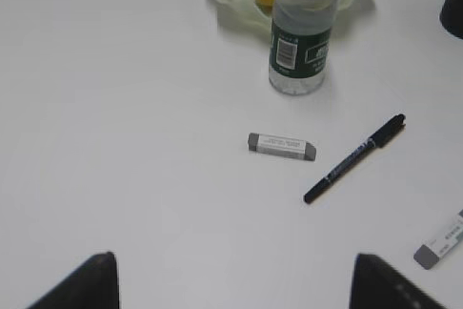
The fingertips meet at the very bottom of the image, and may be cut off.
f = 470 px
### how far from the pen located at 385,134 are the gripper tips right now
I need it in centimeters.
I'd put it at 36.6 centimetres.

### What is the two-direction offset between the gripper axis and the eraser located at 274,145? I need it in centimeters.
The gripper should go 4.4 centimetres to the right and 6.9 centimetres down.

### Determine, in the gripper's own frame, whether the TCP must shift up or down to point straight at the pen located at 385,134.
For pointing at the pen located at 385,134, the required vertical shift in the gripper frame is down.

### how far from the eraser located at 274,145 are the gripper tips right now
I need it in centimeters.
I'd put it at 33.1 centimetres.

